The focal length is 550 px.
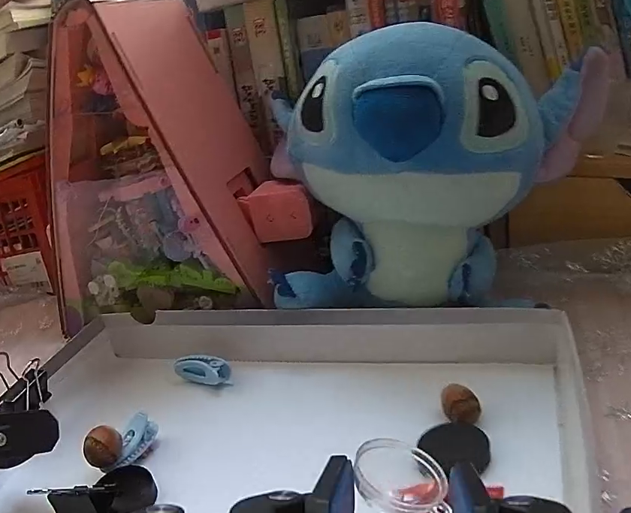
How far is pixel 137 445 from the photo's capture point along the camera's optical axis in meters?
0.262

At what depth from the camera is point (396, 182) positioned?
0.955 feet

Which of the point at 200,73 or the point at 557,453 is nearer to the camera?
the point at 557,453

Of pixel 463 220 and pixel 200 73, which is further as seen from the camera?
pixel 200 73

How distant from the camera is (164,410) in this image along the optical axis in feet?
1.004

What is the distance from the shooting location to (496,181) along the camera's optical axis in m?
0.290

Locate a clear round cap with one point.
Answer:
(400, 478)

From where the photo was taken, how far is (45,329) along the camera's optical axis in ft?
1.453

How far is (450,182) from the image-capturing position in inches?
11.27

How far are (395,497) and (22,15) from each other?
0.491 meters

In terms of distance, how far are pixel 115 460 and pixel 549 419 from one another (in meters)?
0.213

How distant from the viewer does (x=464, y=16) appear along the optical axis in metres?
0.362

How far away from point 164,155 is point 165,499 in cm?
19.6

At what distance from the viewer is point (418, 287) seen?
1.018 ft

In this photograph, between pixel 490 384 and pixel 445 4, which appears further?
pixel 445 4

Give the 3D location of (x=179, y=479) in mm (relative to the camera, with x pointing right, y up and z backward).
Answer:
(-69, -105, -250)

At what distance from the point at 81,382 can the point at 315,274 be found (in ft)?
0.555

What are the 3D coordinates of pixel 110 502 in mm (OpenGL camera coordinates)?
(-97, -107, -225)

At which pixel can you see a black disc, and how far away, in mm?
(453, 445), 233 mm
